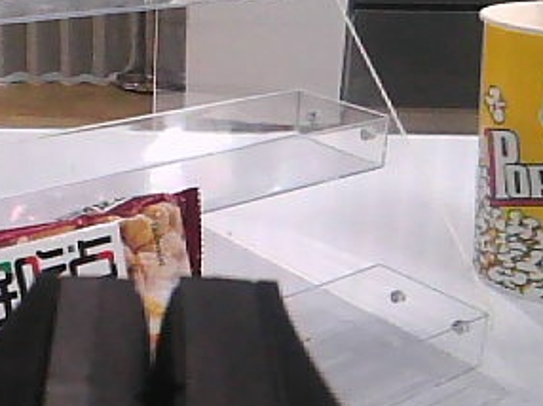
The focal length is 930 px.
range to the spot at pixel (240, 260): 660 mm.
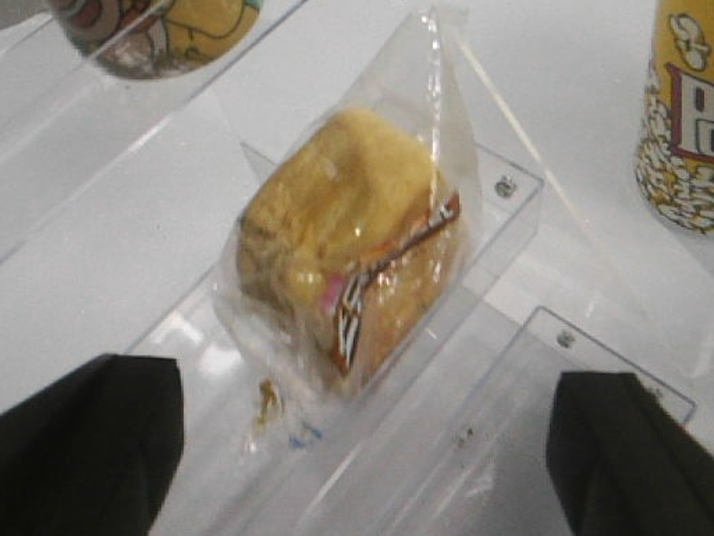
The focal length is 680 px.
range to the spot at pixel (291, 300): 196 mm.
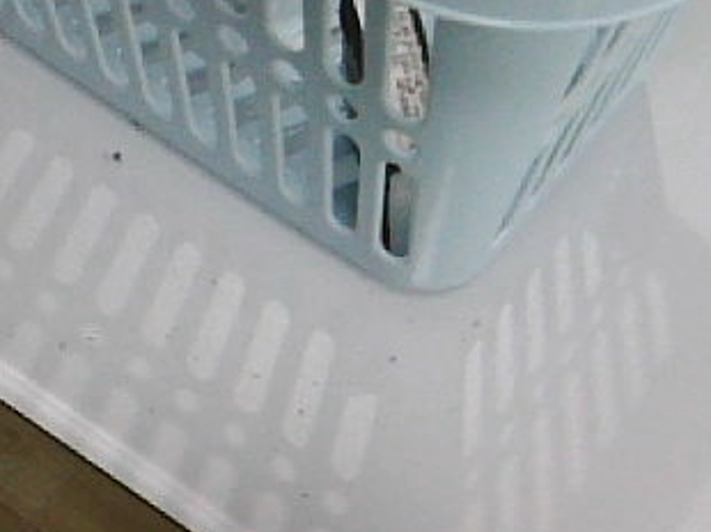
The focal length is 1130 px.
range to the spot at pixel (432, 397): 376 mm.
